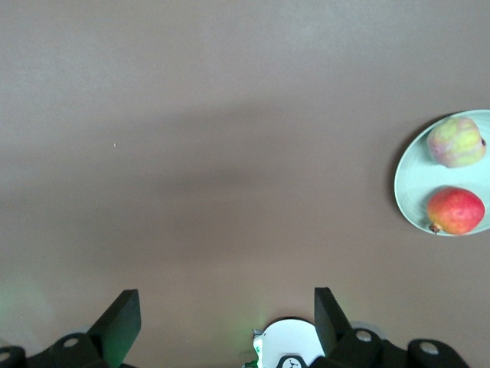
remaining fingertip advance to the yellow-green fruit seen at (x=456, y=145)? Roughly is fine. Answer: Roughly 28 cm ahead of the tips.
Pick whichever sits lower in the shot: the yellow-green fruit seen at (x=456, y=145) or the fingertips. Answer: In the shot, the fingertips appear lower than the yellow-green fruit seen at (x=456, y=145).
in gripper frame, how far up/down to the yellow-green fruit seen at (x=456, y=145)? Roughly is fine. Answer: Go 9 cm up.
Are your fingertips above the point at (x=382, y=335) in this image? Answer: Yes.
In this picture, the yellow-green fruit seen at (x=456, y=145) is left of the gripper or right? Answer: Looks like right.
